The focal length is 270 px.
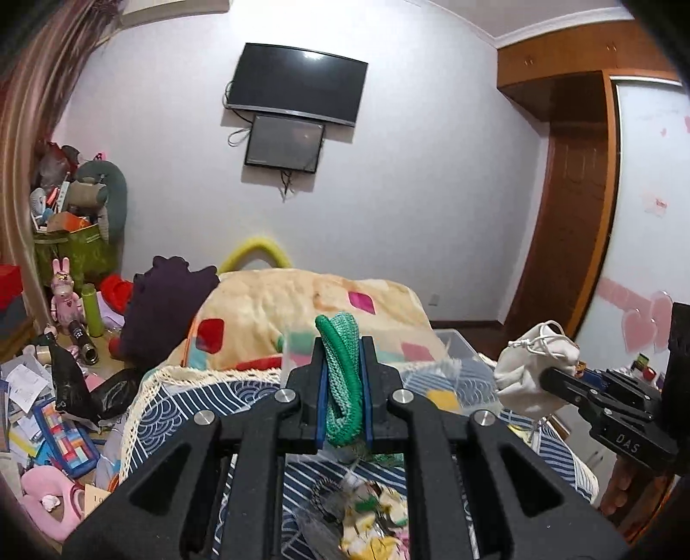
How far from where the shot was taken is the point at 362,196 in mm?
1530

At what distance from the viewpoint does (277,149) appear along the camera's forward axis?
4.080ft

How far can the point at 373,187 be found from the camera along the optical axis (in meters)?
1.52

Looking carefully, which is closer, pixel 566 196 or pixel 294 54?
pixel 294 54

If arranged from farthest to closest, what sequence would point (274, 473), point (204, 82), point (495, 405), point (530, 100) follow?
point (530, 100), point (204, 82), point (495, 405), point (274, 473)

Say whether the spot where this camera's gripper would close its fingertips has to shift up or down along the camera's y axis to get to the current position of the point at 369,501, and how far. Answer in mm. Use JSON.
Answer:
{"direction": "down", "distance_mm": 147}

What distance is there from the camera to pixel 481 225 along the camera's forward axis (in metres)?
1.82

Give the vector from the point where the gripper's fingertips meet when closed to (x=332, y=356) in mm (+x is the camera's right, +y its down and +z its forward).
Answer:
(-5, -5, -30)

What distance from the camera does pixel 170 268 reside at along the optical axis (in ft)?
2.27

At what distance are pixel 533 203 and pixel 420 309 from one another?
6.187 ft

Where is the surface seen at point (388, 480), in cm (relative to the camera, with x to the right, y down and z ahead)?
(4.4, 20.6, 21.2)

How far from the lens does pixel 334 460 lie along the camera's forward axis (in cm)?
22.7

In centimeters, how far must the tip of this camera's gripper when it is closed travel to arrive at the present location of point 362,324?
59.4

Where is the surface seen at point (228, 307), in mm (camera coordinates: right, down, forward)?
(-301, 73, 634)

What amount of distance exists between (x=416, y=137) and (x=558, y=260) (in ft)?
4.84

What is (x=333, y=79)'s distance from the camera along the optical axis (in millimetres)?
1168

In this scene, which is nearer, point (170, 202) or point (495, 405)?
point (495, 405)

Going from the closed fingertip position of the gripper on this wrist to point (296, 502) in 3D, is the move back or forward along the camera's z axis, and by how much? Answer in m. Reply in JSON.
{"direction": "forward", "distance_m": 0.047}

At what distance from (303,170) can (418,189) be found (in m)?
0.74

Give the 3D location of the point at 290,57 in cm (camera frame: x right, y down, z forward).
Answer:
(-30.7, -121.9, 105.6)

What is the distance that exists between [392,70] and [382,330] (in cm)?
166.0

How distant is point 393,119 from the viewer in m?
1.39

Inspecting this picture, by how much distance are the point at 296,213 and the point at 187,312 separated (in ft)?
3.25

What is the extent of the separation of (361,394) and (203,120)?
1.60m

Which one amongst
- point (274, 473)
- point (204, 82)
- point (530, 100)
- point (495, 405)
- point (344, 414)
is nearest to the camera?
point (274, 473)

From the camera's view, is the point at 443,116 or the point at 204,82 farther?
the point at 443,116

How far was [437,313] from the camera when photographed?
201.7 cm
